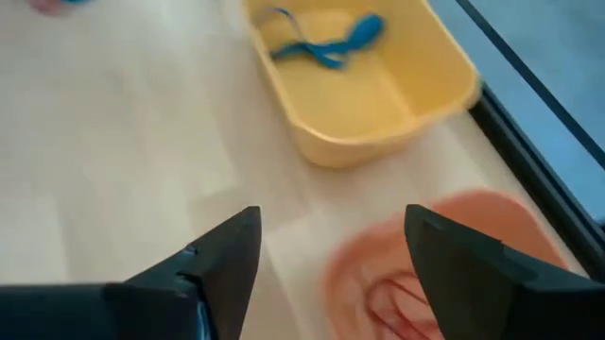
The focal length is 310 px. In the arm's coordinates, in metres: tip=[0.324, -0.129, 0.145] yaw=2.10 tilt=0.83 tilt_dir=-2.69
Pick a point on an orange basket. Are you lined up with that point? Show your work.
Orange basket: pixel (490, 215)
Spot straight below the gripper: (299, 276)
Error right in the image: about 0.125 m
Error up in the image: about 0.031 m
Image right, in the arm's axes = (cos(yaw), sin(yaw)) = (cos(2.10), sin(2.10)) = (-0.505, 0.863)
Image up, in the arm's axes = (-sin(yaw), cos(yaw)) = (-0.863, -0.505)
Move = error right * image right + error up * image up = 0.125 * (-0.505, 0.863) + 0.031 * (-0.863, -0.505) = (-0.090, 0.092) m
New position = tip + move = (0.324, -0.129) + (-0.090, 0.092) = (0.234, -0.037) m
Length of the move = sqrt((-0.090)^2 + 0.092^2) = 0.129 m
Lined up (within 0.02 m)? 0.129 >= 0.02, so no
